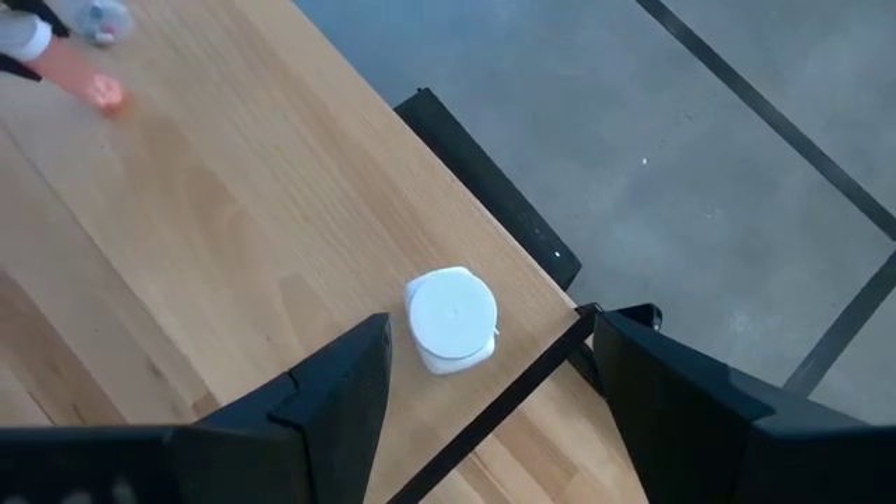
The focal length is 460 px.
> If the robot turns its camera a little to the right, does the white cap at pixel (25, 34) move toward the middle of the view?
No
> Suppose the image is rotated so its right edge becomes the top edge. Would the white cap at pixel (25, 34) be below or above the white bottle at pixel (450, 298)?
Below
